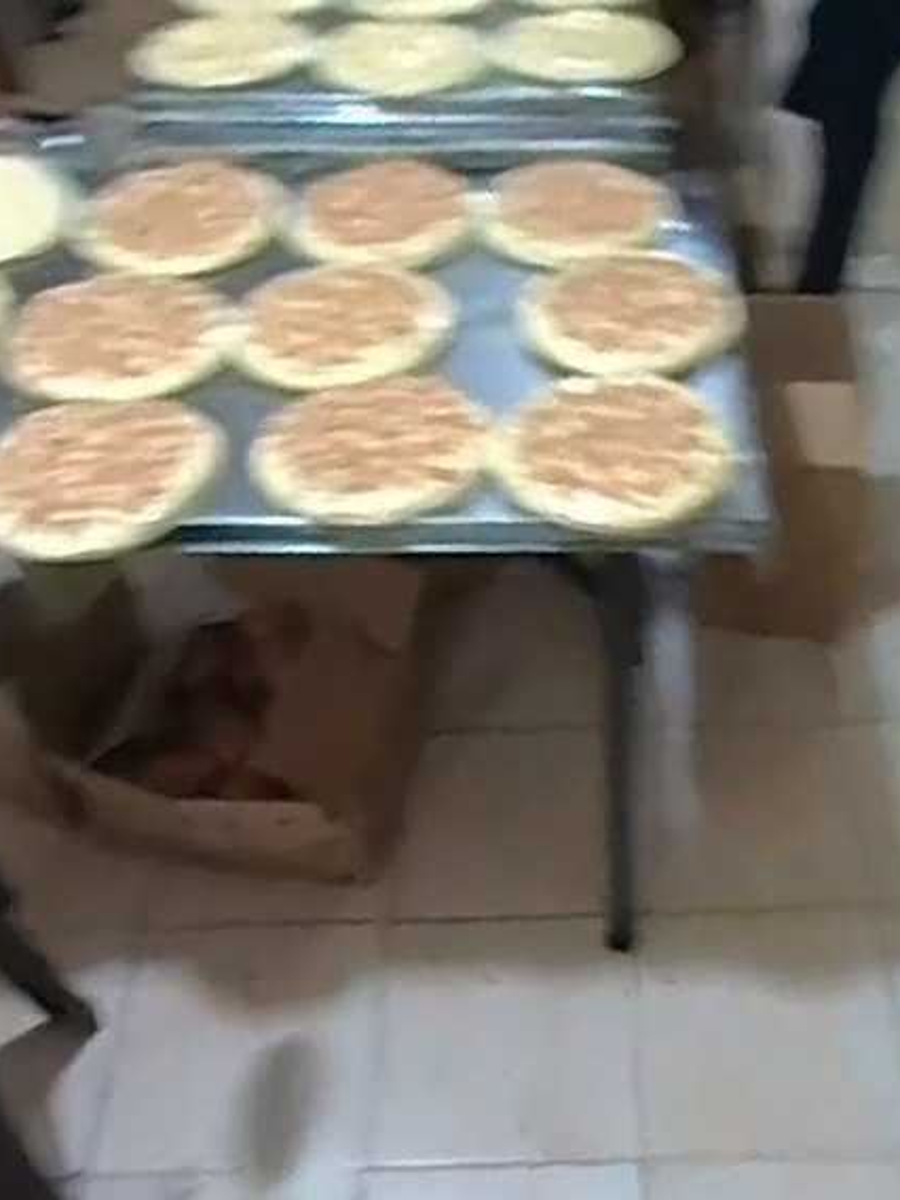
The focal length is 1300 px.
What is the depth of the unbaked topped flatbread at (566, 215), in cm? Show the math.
Endpoints: (480, 211), (676, 211)
Actual size ≈ 21.7 cm
Size in the image = 676 - 480 = 196 px
Depth = focal length · actual size / size in the image = 1300 · 21.7 / 196 = 143.9 cm
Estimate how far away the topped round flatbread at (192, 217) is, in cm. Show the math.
Endpoints: (73, 219), (283, 219)
Actual size ≈ 23.2 cm
Size in the image = 283 - 73 = 210 px
Depth = focal length · actual size / size in the image = 1300 · 23.2 / 210 = 143.6 cm
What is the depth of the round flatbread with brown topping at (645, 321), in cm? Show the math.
Endpoints: (515, 317), (747, 317)
Actual size ≈ 22.8 cm
Size in the image = 747 - 515 = 232 px
Depth = focal length · actual size / size in the image = 1300 · 22.8 / 232 = 127.8 cm
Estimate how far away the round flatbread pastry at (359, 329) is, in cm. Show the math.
Endpoints: (238, 333), (458, 320)
Actual size ≈ 22.0 cm
Size in the image = √((458 - 238)² + (333 - 320)²) = 220 px
Depth = focal length · actual size / size in the image = 1300 · 22.0 / 220 = 130.0 cm
